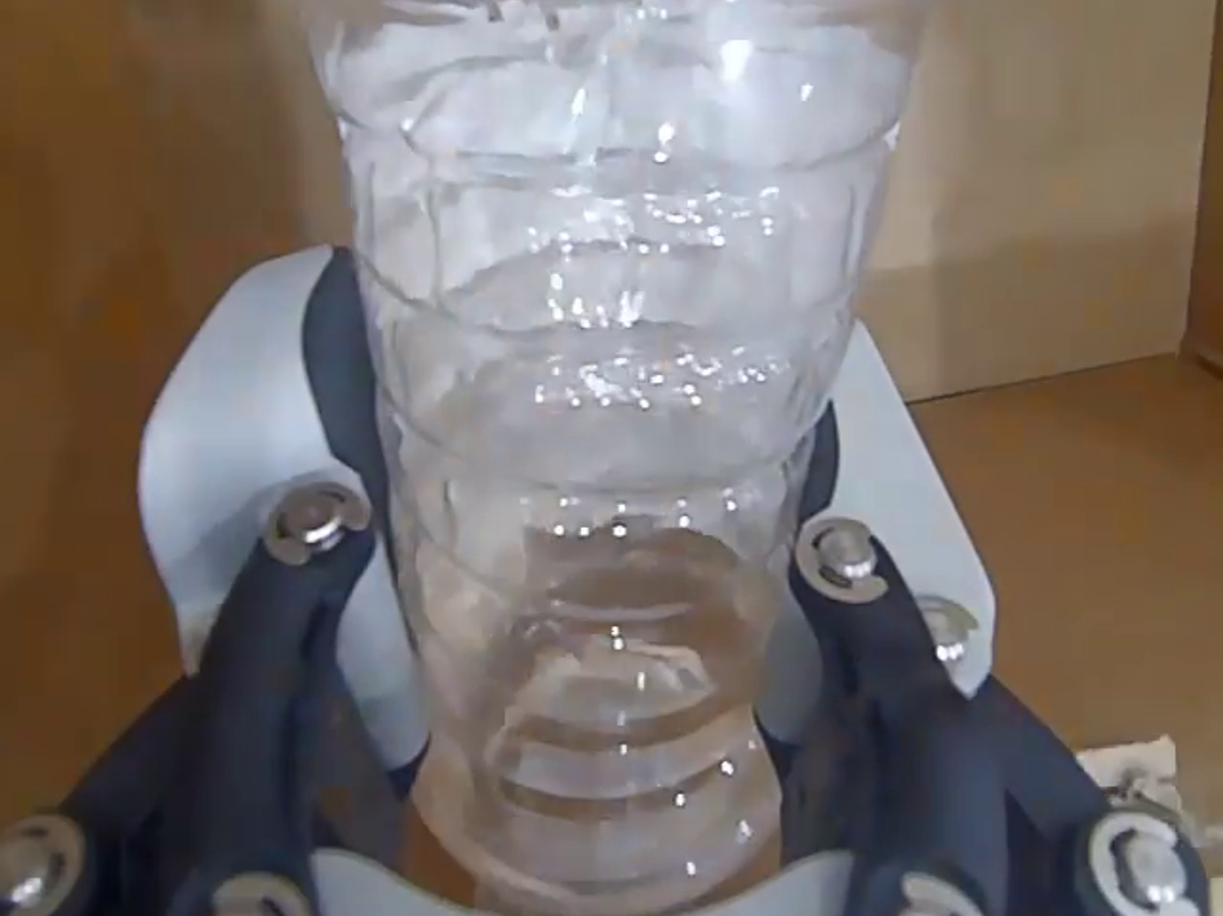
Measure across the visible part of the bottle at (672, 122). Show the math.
Actual size ≈ 5.3 cm
Opposite edges: (340, 122), (898, 122)
Size in the image = 898 − 340 = 558 px
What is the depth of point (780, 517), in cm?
10.3
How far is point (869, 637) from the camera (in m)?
0.082
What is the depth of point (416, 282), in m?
0.089
